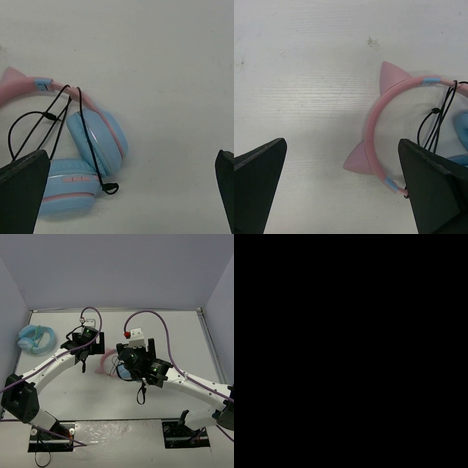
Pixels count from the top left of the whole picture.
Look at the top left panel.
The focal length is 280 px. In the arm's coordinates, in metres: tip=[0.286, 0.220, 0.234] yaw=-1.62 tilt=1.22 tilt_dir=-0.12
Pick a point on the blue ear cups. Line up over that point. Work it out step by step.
Blue ear cups: at (96, 134)
Going straight down, the gripper lands at: (102, 192)
Offset right in the picture ≈ -0.012 m
Offset up in the picture ≈ 0.059 m
Picture right, in the arm's axes = (cos(yaw), sin(yaw)) = (cos(-1.62), sin(-1.62)) = (-0.049, -0.999)
Picture up, in the arm's axes = (-sin(yaw), cos(yaw)) = (0.999, -0.049)
Move = offset right × picture right + offset up × picture up = -0.012 × (-0.049, -0.999) + 0.059 × (0.999, -0.049) = (0.060, 0.009) m
Target = tip + move = (0.286, 0.220) + (0.060, 0.009) = (0.346, 0.229) m
Distance to move = √(0.060² + 0.009²) = 0.061 m
Lined up already (within 0.02 m)? 0.061 ≥ 0.02, so no
